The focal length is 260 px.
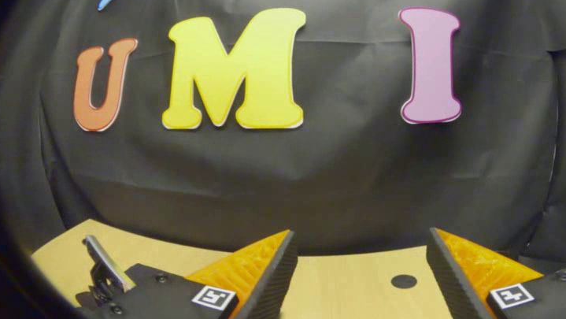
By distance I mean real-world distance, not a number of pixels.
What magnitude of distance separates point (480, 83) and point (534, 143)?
27.4 cm

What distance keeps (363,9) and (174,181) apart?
724 mm

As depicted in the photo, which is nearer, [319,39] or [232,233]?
[319,39]

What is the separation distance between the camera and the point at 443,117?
52.1cm

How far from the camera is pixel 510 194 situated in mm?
527

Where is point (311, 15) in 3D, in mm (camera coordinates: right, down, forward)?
(46, -405, 536)

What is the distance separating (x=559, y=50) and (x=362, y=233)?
2.949ft

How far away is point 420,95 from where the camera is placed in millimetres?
518

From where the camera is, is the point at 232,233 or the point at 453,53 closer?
the point at 453,53

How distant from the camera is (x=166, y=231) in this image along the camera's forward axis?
0.735 meters

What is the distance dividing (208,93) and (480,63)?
723 mm

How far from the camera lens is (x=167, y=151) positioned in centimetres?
65.1

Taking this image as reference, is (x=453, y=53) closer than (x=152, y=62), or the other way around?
(x=453, y=53)

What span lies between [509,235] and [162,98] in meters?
1.186

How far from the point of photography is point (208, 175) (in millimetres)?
653

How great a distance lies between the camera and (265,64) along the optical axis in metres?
0.562

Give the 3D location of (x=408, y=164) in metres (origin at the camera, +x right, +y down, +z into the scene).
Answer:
(0.319, 0.019, 0.590)

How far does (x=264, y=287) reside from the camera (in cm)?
8.9

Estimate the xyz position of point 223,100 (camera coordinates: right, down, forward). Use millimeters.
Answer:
(-152, -157, 599)

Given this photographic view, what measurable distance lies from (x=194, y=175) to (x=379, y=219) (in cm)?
52.4

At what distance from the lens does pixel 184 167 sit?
0.654 m
